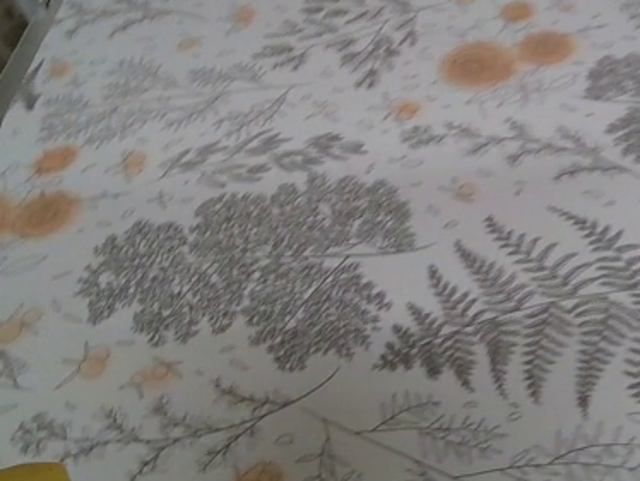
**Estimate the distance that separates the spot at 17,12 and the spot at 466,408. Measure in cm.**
Roughly 48.5 centimetres.

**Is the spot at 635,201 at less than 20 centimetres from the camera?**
No.

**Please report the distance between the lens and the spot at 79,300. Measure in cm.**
Roughly 31.7 centimetres.

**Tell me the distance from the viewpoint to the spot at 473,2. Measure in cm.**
Roughly 40.6 centimetres.

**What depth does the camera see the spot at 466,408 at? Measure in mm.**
Roughly 250 millimetres.

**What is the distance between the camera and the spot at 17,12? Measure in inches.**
Roughly 21.7 inches.

